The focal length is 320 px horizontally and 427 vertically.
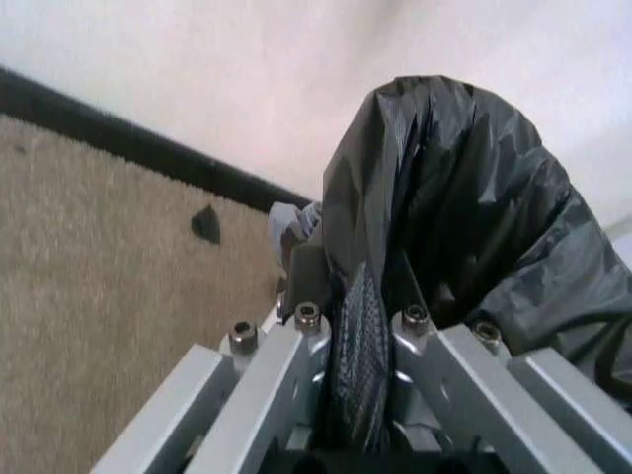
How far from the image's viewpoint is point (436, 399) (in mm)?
81

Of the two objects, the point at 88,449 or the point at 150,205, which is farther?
the point at 150,205

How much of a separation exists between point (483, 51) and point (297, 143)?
24.4 cm

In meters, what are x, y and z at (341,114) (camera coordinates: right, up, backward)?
(0.036, 0.122, -0.419)

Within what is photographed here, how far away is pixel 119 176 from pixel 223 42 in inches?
7.52

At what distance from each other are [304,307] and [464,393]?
4.7 cm

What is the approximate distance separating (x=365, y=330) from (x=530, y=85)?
45.4cm

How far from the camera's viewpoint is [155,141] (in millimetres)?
404

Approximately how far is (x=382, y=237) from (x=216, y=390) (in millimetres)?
60

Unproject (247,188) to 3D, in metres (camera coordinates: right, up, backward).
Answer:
(-0.100, 0.056, -0.482)

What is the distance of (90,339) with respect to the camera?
33.1 centimetres

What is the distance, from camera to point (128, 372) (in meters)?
0.342

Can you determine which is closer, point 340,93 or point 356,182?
point 356,182

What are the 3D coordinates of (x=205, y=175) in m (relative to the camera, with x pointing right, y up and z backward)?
(-0.153, 0.066, -0.451)

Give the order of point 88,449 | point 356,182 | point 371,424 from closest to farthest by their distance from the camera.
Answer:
point 371,424 < point 356,182 < point 88,449

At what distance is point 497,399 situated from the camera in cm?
6.4

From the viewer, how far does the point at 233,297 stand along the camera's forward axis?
45.5 centimetres

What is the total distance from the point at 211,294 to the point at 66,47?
25.9 centimetres

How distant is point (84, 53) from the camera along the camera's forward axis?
0.323 meters

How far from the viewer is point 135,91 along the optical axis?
1.175 ft

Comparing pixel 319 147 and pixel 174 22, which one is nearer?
pixel 174 22

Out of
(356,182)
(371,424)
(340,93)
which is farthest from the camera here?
(340,93)

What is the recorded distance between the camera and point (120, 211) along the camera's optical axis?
0.391 m
